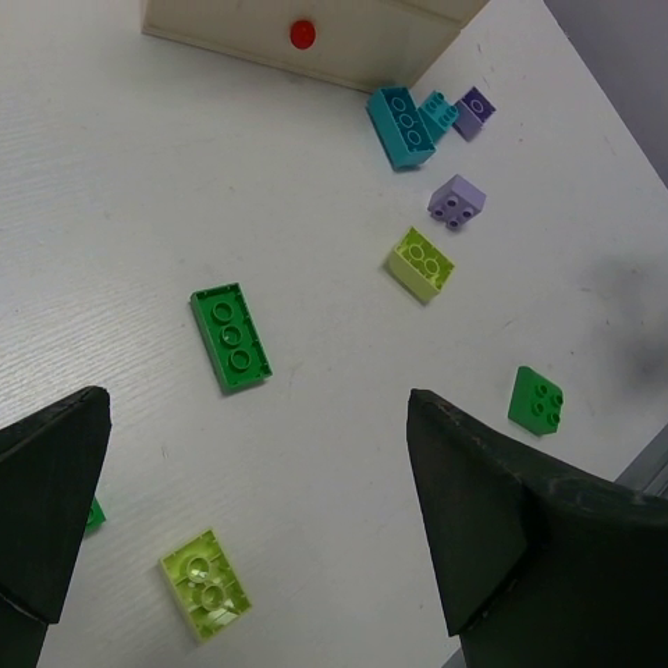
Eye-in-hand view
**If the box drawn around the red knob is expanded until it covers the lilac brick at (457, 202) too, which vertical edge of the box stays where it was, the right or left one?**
Left.

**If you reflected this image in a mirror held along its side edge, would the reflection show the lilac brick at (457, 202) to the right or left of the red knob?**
Left.

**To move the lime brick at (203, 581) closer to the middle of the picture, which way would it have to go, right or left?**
Right.

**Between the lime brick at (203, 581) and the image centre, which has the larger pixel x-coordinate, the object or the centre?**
The centre.

